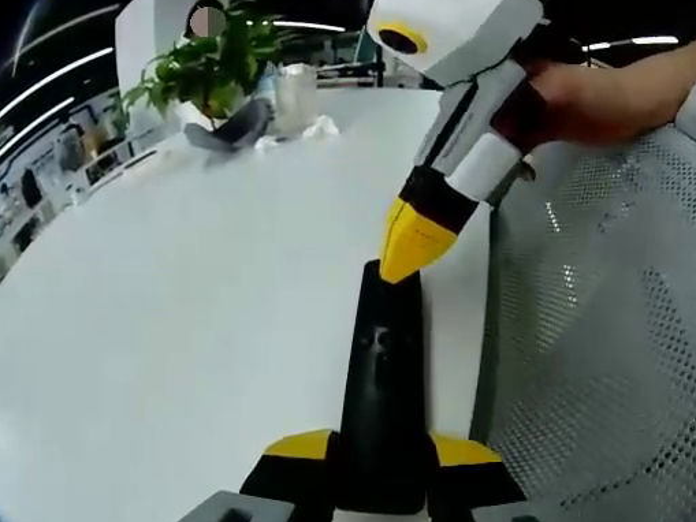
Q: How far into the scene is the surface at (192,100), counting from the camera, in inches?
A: 17.6 inches
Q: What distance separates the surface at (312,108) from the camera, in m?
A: 0.505 metres
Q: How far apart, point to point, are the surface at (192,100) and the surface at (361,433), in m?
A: 0.612 metres
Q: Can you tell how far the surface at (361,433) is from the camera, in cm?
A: 10.3 centimetres
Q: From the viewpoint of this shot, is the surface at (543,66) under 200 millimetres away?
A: yes
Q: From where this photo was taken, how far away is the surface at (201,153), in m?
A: 0.532 metres
